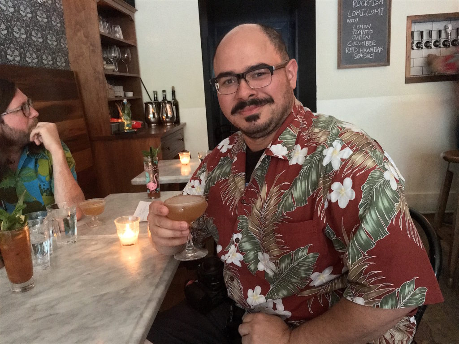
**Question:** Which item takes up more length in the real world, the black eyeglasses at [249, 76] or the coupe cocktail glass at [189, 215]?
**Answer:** black eyeglasses

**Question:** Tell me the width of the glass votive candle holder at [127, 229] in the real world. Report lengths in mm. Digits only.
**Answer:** 52

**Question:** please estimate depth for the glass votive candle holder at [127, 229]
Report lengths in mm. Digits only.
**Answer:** 977

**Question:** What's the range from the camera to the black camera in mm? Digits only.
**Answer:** 1032

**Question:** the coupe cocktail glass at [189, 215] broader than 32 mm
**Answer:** yes

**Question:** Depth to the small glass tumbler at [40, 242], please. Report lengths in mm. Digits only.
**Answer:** 881

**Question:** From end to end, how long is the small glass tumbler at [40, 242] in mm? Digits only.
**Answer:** 116

